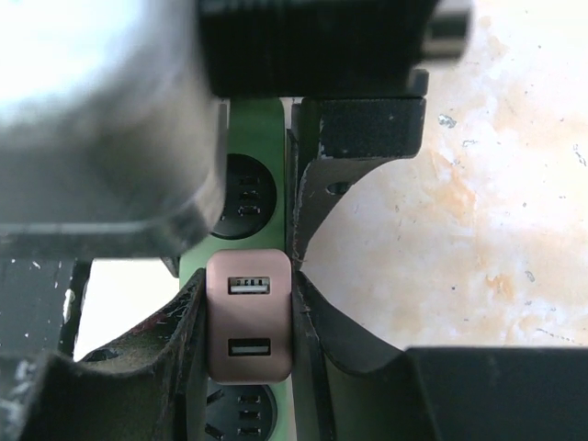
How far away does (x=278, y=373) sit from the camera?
11.5 cm

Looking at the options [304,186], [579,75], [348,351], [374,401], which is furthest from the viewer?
[579,75]

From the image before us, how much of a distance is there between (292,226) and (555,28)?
6.41 inches

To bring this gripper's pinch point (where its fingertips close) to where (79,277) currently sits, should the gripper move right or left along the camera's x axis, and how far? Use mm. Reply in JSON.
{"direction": "left", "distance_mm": 103}

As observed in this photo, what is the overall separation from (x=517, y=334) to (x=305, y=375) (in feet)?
0.505

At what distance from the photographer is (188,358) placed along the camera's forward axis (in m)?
0.082

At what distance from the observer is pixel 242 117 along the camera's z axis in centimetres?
15.8

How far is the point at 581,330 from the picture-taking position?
0.199 metres

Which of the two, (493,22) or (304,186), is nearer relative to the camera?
(304,186)

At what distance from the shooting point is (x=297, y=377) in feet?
0.360

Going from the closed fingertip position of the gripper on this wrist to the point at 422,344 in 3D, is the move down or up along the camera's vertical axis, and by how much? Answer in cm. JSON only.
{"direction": "down", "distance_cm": 4.1}

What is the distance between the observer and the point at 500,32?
0.200 metres

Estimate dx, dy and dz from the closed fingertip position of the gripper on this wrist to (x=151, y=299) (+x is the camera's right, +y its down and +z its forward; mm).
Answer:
(-62, 21, 59)

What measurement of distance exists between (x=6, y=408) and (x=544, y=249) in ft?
0.731

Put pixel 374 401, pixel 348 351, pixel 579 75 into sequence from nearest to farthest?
pixel 374 401 < pixel 348 351 < pixel 579 75

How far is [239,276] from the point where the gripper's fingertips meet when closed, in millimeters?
32

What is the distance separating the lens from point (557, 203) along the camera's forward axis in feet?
0.655

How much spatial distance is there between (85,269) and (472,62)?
8.91 inches

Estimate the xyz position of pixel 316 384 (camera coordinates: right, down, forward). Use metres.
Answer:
(0.004, 0.031, 0.075)

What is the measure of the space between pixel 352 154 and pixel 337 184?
1.49 inches

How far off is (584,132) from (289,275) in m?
0.172

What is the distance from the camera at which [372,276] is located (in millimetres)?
203

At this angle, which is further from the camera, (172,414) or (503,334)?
(503,334)

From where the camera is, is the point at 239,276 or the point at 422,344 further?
the point at 422,344

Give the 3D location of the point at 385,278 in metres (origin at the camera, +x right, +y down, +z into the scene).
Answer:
(0.045, 0.029, 0.203)

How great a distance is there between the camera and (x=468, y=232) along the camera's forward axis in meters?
0.201

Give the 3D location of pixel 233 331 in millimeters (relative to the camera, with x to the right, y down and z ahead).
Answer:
(-18, 32, 115)
